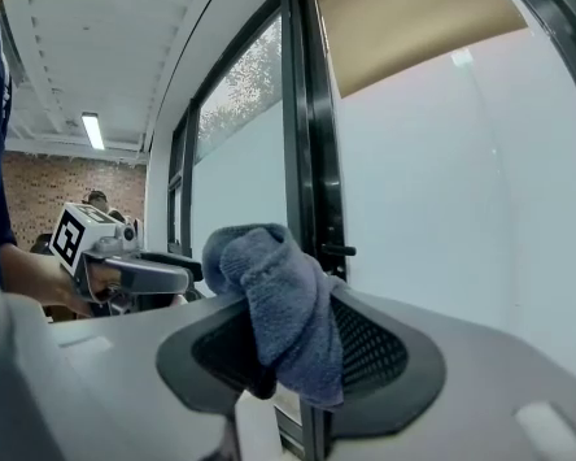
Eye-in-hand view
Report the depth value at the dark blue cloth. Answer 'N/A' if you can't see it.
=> 3.2 in.
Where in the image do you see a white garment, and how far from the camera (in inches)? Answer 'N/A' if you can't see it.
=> N/A
